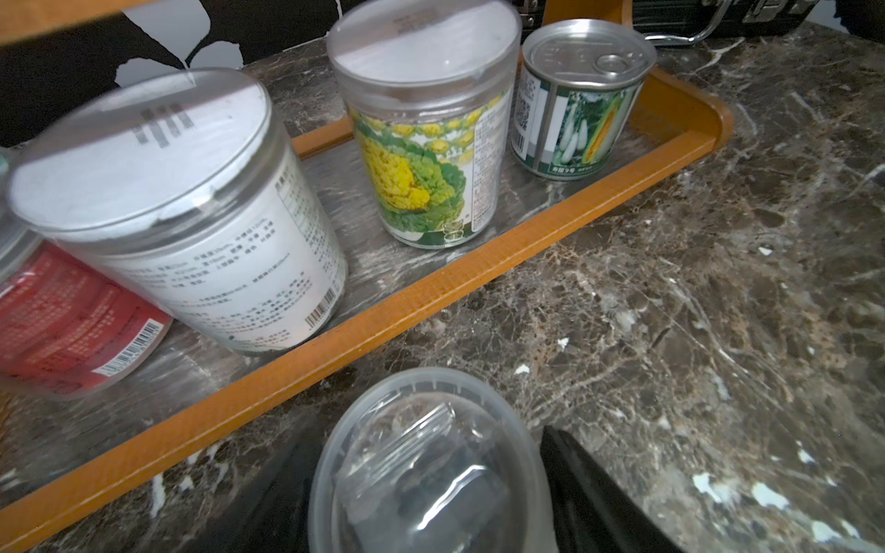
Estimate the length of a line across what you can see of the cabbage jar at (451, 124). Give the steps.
True size: about 7.1 cm
Endpoints: (353, 124), (508, 124)
Apparent size = 508 - 353 = 155 px
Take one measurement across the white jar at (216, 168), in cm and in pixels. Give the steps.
True size: about 8.8 cm
Endpoints: (140, 296), (265, 89)
Apparent size = sqrt((265 - 140)^2 + (296 - 89)^2) = 242 px
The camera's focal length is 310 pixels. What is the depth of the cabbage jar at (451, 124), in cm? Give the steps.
Depth = focal length * true size / apparent size = 310 * 7.1 / 155 = 14.2 cm
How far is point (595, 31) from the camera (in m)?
0.192
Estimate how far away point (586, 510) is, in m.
0.070
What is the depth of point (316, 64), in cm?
36.6
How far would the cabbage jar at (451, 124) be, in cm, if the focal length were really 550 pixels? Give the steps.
Depth = focal length * true size / apparent size = 550 * 7.1 / 155 = 25.2 cm
